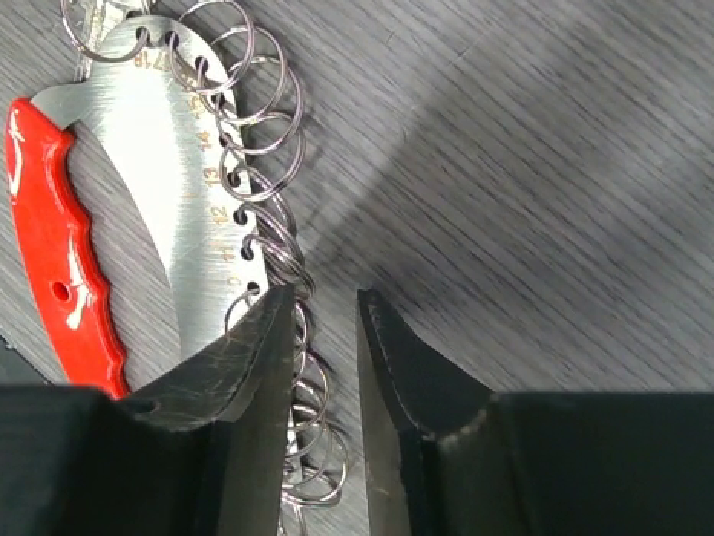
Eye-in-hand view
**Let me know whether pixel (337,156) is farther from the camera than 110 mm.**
Yes.

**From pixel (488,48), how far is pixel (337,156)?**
Roughly 41 mm.

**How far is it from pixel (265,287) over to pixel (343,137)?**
Roughly 46 mm.

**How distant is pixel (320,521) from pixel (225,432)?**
Roughly 144 mm.

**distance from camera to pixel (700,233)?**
Roughly 120 mm.

